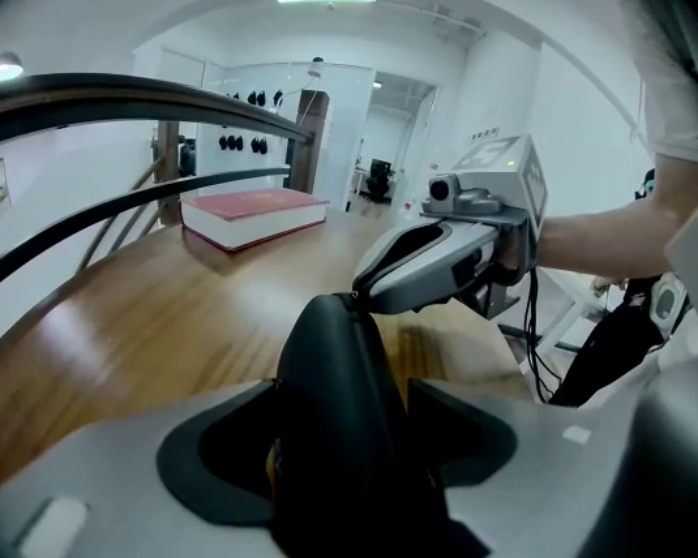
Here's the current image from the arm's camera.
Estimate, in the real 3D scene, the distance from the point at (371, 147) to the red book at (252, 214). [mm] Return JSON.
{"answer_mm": 4802}
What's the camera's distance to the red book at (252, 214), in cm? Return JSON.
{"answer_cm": 27.3}
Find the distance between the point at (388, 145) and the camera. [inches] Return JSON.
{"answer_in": 155.5}
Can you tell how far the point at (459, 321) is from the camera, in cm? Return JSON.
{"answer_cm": 24.3}
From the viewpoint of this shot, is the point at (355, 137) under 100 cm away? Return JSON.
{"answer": false}
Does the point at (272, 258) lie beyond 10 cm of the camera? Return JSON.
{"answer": true}
